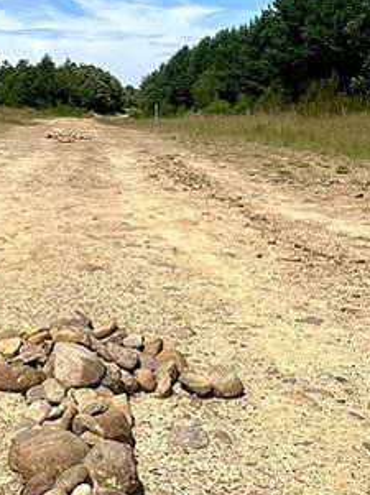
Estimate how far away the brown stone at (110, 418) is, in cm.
263.9
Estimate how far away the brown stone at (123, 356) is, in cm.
328.9
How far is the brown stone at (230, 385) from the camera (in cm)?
310.7
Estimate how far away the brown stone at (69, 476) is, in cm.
229.1
